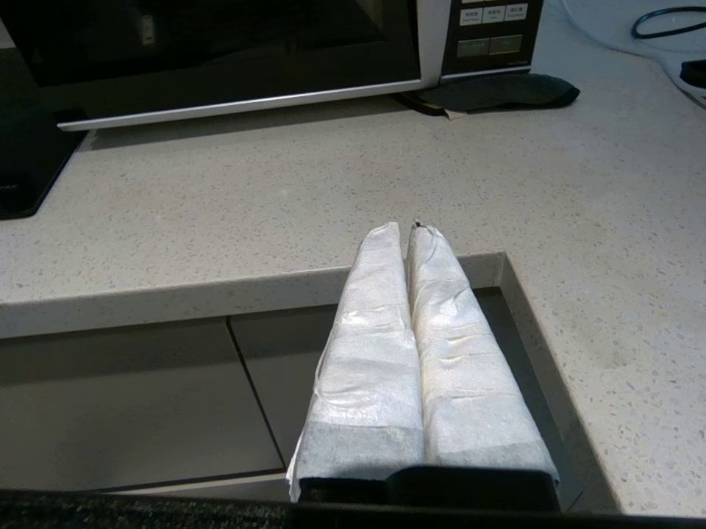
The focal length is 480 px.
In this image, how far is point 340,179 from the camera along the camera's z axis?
1.405 feet

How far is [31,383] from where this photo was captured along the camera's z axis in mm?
386

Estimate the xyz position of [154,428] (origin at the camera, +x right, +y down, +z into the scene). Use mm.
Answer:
(-194, 160, 459)

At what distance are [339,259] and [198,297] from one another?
0.105m

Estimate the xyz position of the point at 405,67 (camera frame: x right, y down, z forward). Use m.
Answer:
(0.051, -0.197, 0.472)

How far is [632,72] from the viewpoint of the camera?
556 mm

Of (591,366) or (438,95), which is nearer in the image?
(591,366)

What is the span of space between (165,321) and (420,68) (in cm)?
33.5

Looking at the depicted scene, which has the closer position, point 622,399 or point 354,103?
point 622,399

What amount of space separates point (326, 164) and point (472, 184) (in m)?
0.135

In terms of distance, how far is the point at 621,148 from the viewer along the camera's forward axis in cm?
44.0

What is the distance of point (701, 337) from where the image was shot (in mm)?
287

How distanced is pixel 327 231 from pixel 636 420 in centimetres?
24.0

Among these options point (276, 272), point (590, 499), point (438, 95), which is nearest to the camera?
point (590, 499)

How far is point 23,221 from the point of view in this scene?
40.7cm

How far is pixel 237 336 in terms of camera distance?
14.92 inches

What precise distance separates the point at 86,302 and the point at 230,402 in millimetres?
171

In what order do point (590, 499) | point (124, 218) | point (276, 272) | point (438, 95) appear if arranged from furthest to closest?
point (438, 95)
point (124, 218)
point (276, 272)
point (590, 499)

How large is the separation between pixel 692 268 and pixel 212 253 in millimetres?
347

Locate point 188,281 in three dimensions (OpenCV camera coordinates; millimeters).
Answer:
(-118, 12, 339)

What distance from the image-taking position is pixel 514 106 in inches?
19.90

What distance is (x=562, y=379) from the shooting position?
27.1 centimetres
